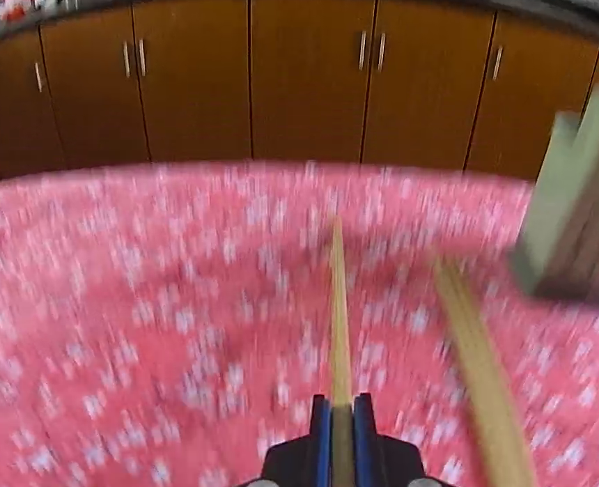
the point at (x=278, y=373) depth from viewpoint - 8.0 inches
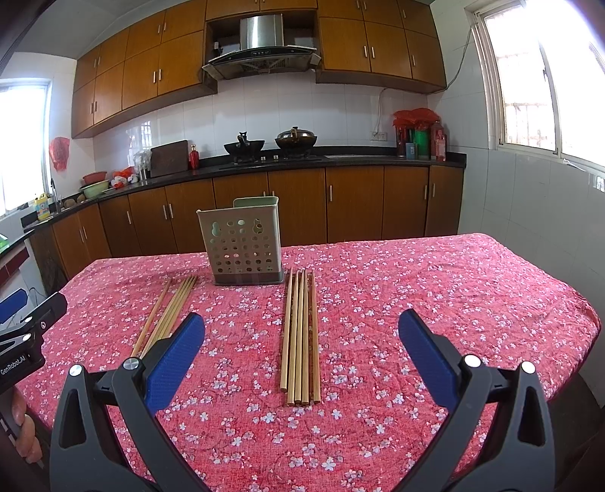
the point at (x=141, y=111) depth from viewpoint - 60.6 inches
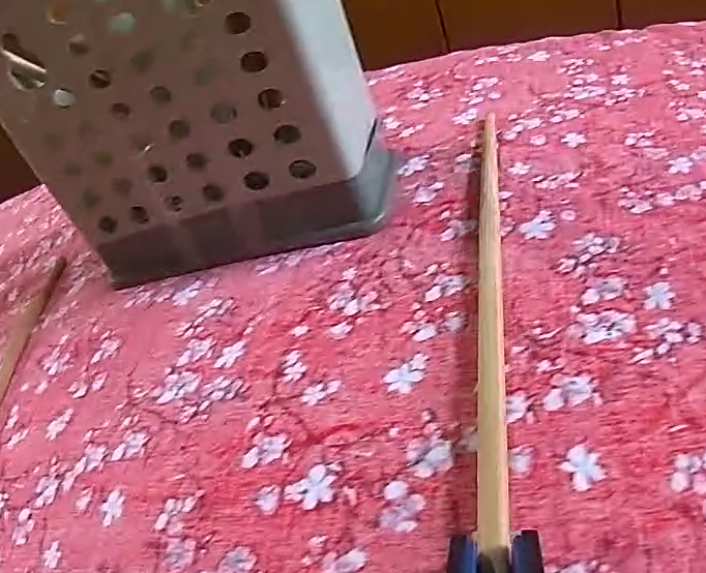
the point at (x=13, y=509) depth from viewpoint - 7.6 inches
